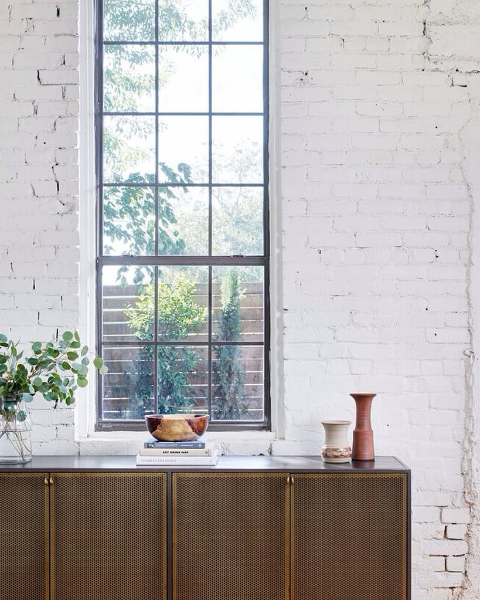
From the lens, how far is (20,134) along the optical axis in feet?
12.3

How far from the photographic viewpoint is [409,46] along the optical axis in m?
3.69

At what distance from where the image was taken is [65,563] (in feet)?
10.8

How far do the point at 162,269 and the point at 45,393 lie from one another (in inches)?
34.6

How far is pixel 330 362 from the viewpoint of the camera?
3713mm

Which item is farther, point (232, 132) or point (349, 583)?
point (232, 132)

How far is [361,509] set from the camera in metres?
3.26

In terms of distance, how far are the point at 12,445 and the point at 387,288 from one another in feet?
6.11

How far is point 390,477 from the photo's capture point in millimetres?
3265

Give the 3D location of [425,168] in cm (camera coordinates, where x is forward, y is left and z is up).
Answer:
(369, -89, 63)

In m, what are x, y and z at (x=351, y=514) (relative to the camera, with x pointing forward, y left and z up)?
(3.26, -0.47, -0.90)

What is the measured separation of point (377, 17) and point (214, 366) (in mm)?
1877

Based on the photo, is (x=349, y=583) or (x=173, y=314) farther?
(x=173, y=314)

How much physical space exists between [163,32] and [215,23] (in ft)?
0.88

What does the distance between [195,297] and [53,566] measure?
4.61 feet

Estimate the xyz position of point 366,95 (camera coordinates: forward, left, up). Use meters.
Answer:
(3.70, -0.61, 0.98)

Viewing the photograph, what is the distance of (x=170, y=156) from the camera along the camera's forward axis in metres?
3.91

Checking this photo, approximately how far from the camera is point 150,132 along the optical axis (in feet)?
12.8

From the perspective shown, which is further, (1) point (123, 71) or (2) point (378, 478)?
(1) point (123, 71)

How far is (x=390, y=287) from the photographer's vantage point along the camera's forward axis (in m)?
3.70

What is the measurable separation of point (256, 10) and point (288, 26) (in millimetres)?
275
